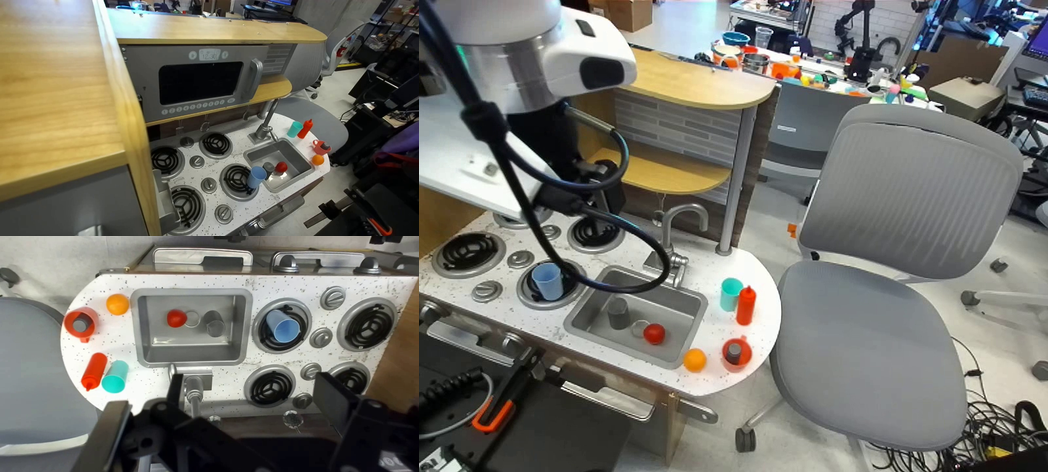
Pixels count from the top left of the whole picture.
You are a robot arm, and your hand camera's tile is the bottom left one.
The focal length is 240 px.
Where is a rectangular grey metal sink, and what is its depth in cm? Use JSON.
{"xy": [192, 292], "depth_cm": 48.3}
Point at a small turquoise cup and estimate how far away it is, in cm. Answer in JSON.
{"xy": [115, 377], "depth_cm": 48.9}
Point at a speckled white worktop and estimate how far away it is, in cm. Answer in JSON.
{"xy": [147, 380], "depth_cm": 56.9}
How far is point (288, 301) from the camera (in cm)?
49.8
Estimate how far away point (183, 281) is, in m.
0.471
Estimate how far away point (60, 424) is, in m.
0.742
